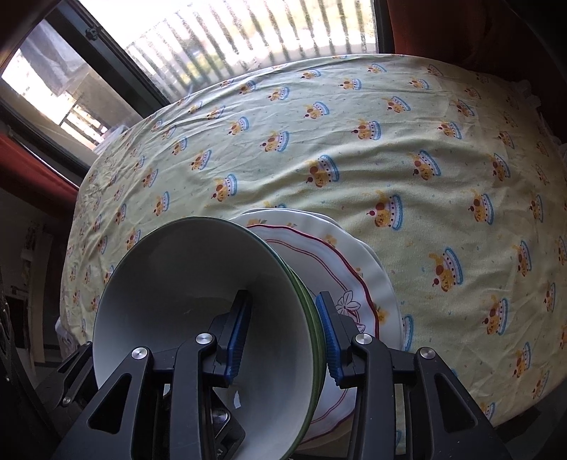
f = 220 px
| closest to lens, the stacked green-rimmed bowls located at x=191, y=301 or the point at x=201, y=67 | The stacked green-rimmed bowls located at x=191, y=301 |
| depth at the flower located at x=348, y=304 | 13.4 cm |
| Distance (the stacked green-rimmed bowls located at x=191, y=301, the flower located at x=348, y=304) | 10.1 cm |
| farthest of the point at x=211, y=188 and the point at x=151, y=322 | The point at x=211, y=188 |
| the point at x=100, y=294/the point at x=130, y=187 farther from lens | The point at x=130, y=187 |
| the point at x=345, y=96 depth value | 25.1 cm |
